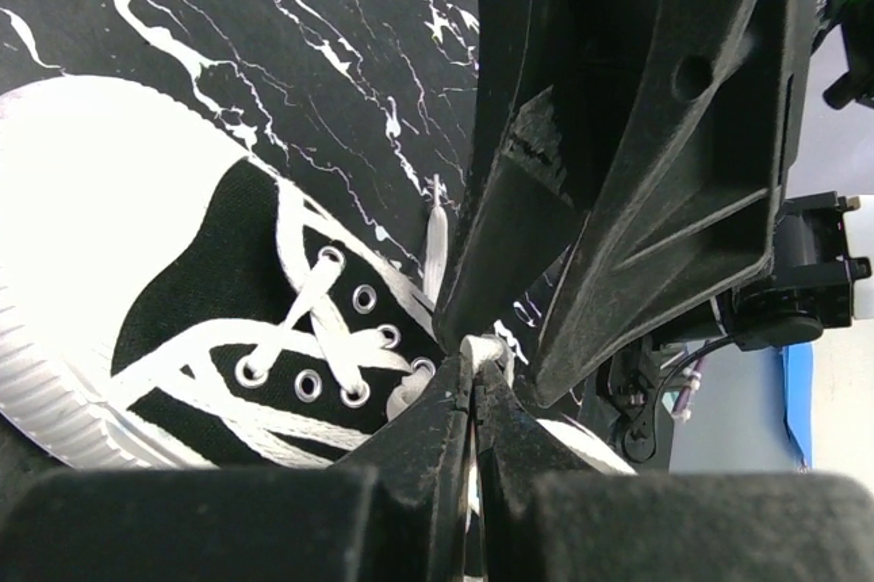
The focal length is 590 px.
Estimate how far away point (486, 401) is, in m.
0.11
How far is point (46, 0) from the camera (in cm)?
17.0
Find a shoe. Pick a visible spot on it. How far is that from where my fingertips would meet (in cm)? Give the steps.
Where the fingertips would meet: pixel (471, 370), depth ≈ 14.9 cm
Shoe: pixel (173, 321), depth ≈ 14.3 cm
Ahead = object depth − fingertip depth = 14.3 − 14.9 = -0.6 cm
Right of the fingertips ≈ -7.3 cm
Down from the fingertips ≈ -1.3 cm
Distance = √(ahead² + right² + down²) = √((-0.6)² + (-7.3)² + (-1.3)²) = 7.4 cm
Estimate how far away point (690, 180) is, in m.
0.15
